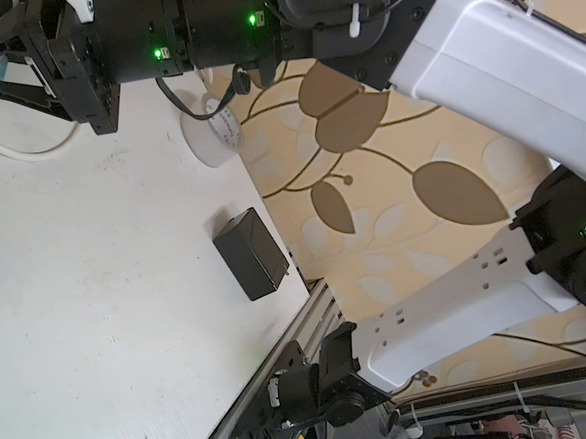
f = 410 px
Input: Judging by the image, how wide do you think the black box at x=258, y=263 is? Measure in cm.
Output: About 7.5 cm
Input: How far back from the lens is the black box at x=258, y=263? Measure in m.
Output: About 0.543 m
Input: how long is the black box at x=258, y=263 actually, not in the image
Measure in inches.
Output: About 4.2 in
